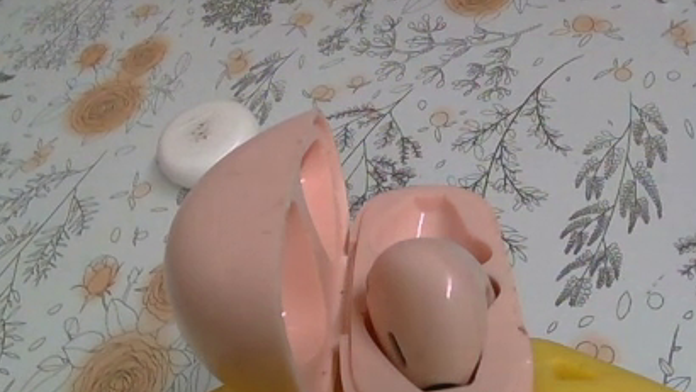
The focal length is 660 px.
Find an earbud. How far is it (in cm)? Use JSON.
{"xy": [430, 292], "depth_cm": 6.7}
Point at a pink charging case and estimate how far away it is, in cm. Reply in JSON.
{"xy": [269, 263], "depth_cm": 6.3}
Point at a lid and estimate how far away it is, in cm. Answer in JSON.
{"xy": [260, 229], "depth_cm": 6.6}
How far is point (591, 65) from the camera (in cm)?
32.2
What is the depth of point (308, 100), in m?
0.341
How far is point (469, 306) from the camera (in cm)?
6.8
